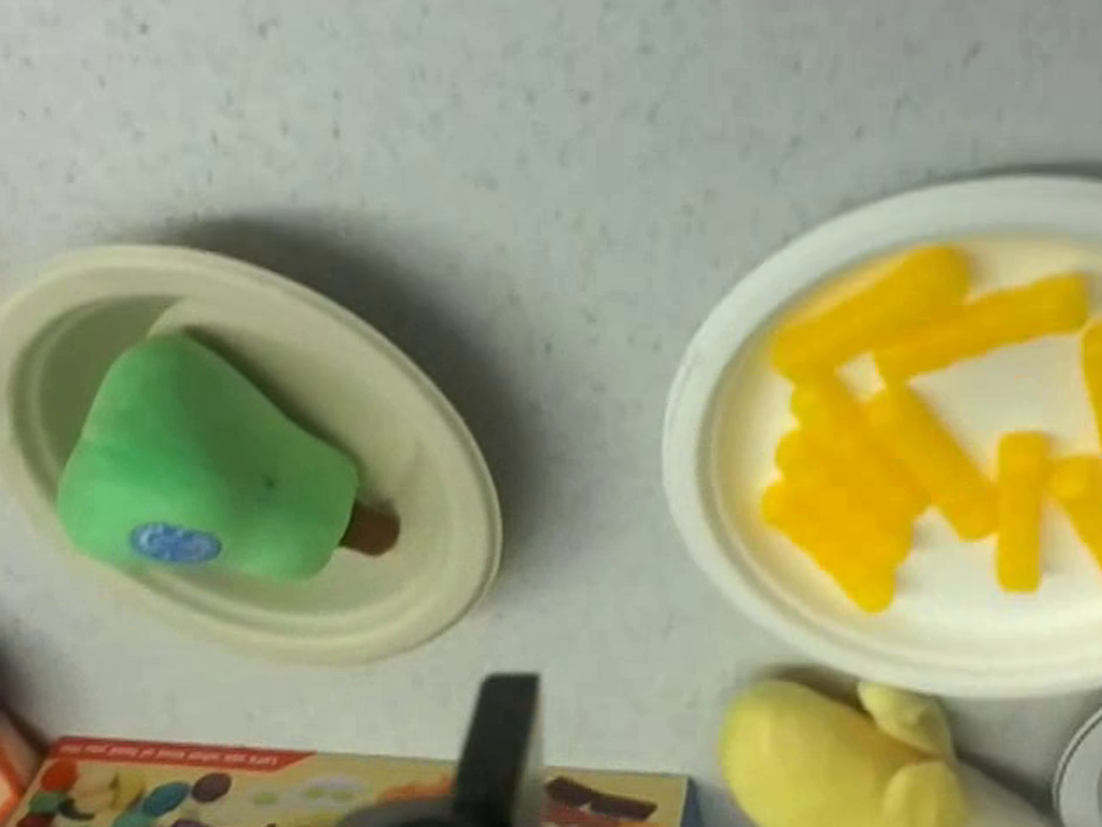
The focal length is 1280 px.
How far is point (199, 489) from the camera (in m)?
0.349
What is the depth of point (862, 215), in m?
0.303
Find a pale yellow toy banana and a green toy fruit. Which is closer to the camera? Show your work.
Pale yellow toy banana: pixel (818, 777), depth ≈ 40.7 cm
Green toy fruit: pixel (208, 470), depth ≈ 35.1 cm
Compare the depths: 35.1 < 40.7
Closer to the camera: green toy fruit
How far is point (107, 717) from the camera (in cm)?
53.8
